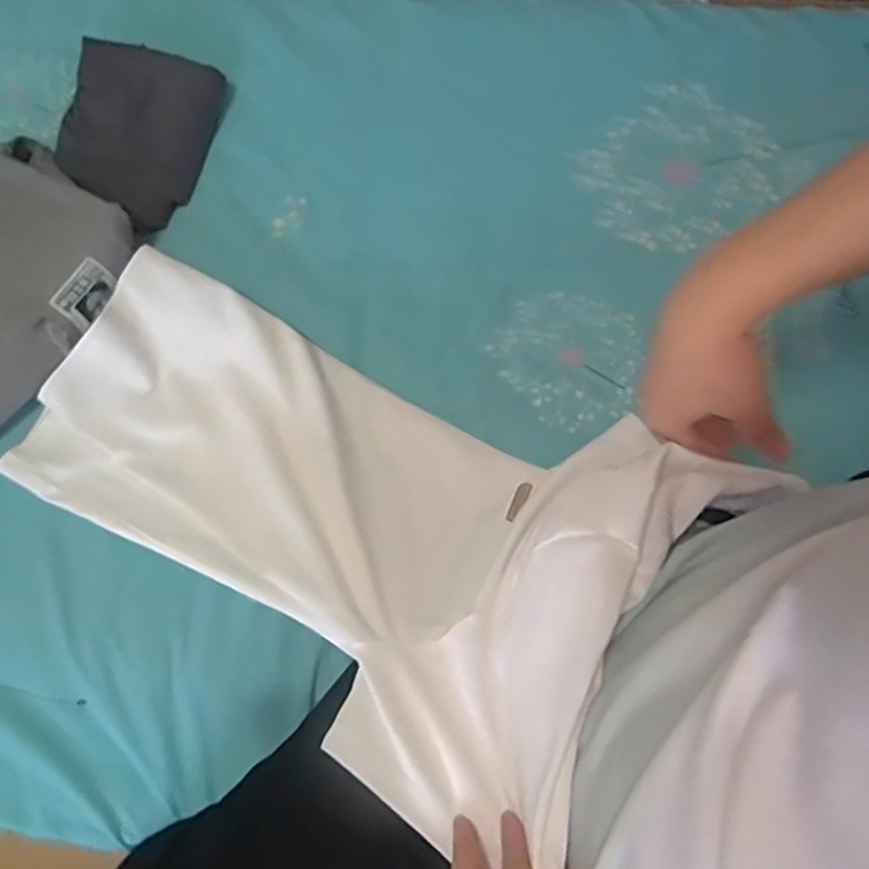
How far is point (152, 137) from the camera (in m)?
0.744
